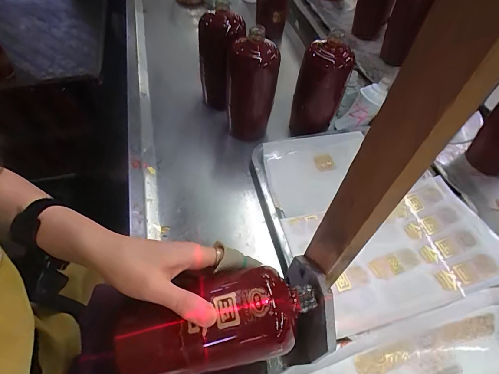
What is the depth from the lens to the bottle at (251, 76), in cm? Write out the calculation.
Opposite edges: (259, 25), (240, 140)
True size parallel to the image plane ≈ 19.8 cm
Size in pixels = √((259 − 240)² + (140 − 25)²) = 117 px
Focal length ≈ 310 px
Distance = focal length × true size / size in pixels = 310 × 19.8 / 117 = 52.5 cm
